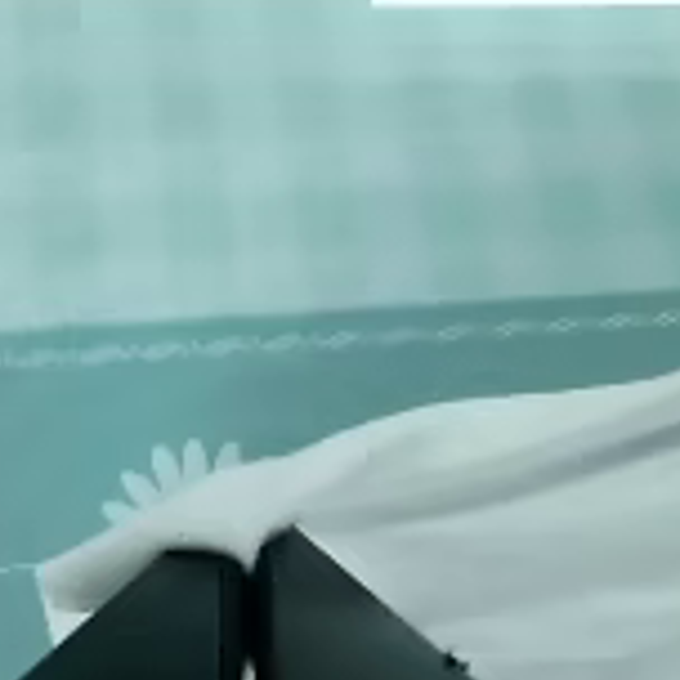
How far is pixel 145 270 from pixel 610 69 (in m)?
0.34

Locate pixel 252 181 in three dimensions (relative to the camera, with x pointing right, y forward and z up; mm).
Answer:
(-53, 656, 96)

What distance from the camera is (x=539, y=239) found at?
0.68 metres

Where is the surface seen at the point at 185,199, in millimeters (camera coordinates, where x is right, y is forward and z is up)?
(-92, 643, 84)

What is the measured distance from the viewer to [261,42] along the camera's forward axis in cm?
68.9

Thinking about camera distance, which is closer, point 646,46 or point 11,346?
point 11,346

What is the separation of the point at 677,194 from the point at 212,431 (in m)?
0.34

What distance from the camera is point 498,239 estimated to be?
67.8 cm

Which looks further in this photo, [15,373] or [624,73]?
[624,73]

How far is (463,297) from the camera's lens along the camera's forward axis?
0.66 meters

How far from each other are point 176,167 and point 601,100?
0.931ft

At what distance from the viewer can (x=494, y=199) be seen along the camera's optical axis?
0.69 meters

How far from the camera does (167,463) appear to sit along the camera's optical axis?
58.4cm

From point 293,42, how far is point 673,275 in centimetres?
28.2

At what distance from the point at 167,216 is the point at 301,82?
12.8 centimetres

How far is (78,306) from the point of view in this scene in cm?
60.5

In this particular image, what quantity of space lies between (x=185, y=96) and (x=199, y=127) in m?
0.02

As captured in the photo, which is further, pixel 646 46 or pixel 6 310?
pixel 646 46

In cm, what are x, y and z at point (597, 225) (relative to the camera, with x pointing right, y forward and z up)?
(16.1, 69.5, 7.2)

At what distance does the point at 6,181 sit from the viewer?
0.62 metres

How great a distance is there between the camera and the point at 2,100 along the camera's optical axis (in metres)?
0.64
